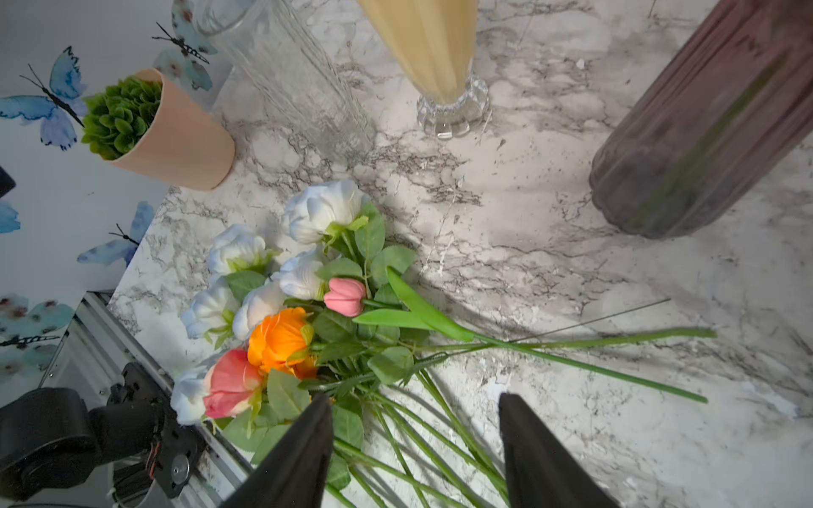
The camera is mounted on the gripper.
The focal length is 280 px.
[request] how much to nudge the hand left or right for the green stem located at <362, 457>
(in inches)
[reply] Roughly 1.8 inches to the left for the green stem located at <362, 457>.
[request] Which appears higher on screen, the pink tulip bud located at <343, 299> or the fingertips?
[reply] The pink tulip bud located at <343, 299> is higher in the image.
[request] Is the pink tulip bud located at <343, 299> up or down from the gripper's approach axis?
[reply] In gripper coordinates, pointing straight at the pink tulip bud located at <343, 299> requires the gripper to move down.
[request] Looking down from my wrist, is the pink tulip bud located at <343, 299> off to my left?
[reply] Yes
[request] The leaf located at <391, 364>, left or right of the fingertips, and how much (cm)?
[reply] Looks like 1.7 centimeters to the left.
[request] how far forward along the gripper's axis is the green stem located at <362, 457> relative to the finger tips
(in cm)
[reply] Approximately 9.7 centimeters.
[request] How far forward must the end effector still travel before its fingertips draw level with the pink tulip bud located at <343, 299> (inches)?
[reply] Something like 6.4 inches.
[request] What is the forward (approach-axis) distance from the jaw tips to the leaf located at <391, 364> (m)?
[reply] Estimated 0.123 meters.
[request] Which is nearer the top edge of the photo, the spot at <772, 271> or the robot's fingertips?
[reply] The spot at <772, 271> is closer to the top edge than the robot's fingertips.
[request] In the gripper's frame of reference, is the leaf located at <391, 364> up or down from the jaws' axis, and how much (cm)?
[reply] The up/down move of the end effector in its own frame that lines it up with the leaf located at <391, 364> is 10.9 centimeters down.
